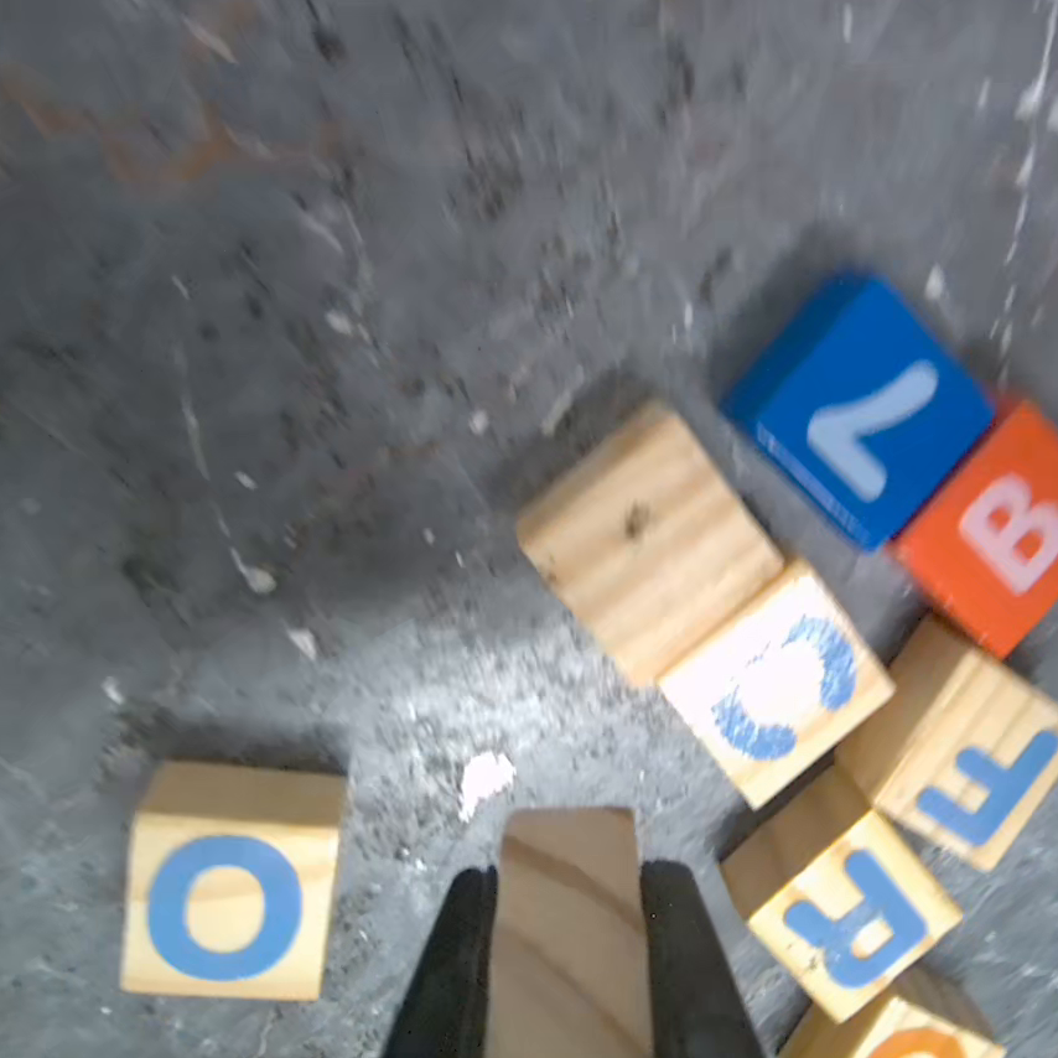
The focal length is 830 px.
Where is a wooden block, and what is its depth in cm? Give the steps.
Position in the image: (233, 831)
Edges: (129, 873), (332, 894)
Size in the image = √((332 - 129)² + (894 - 873)²) = 204 px
Physical size ≈ 3.0 cm
Distance = focal length · physical size / size in the image = 830 · 3.0 / 204 = 12.2 cm
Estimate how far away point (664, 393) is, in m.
0.135
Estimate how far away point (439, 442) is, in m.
0.131
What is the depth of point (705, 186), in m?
0.129
